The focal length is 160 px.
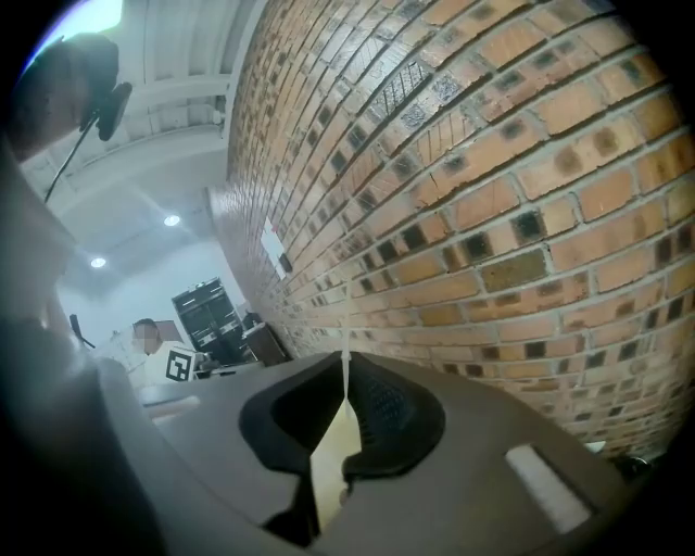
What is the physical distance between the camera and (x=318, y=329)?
3.019 ft

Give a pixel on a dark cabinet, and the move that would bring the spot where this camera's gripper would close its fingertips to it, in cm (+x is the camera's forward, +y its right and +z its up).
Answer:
[207,316], offset (430.8, -462.4, -146.7)

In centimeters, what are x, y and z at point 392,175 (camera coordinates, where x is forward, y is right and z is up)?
(28.3, 8.9, 18.5)

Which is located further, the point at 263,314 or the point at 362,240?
the point at 263,314

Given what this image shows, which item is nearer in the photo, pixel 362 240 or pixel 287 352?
pixel 362 240

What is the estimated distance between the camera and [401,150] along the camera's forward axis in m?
0.249

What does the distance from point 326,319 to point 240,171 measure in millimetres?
1070

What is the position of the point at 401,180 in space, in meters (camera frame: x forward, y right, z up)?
(0.277, 0.103, 0.170)

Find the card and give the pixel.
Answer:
[333,458]

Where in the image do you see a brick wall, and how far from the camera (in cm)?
(489,197), 18.8 cm

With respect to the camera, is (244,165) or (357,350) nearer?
(357,350)

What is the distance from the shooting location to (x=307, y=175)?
1.470 ft

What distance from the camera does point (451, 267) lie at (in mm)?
278

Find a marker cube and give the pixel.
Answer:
[179,366]

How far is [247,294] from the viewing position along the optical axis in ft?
11.564

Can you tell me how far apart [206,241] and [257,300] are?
4326 millimetres

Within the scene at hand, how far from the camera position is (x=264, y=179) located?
660mm

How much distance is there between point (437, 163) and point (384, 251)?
0.689 feet

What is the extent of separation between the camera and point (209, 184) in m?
1.134

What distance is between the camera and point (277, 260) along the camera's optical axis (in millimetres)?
925

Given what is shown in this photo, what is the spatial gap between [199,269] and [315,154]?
6.195 meters
